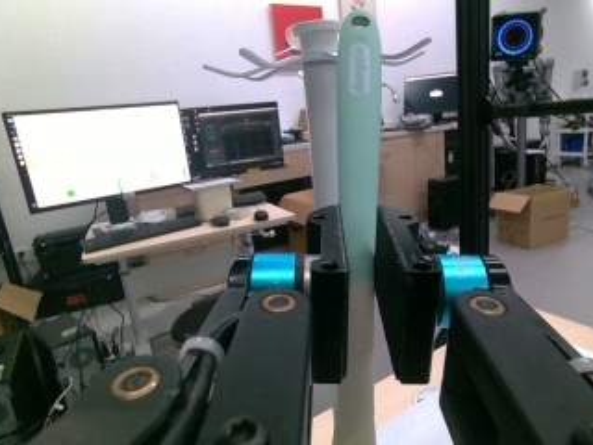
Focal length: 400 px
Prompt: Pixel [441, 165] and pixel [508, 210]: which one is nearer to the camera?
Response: pixel [508, 210]

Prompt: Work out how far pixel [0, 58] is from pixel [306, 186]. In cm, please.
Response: 194 cm

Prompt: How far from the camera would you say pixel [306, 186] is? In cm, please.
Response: 295 cm

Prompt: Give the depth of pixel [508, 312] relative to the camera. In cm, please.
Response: 7 cm

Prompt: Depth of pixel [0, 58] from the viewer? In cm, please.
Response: 234 cm

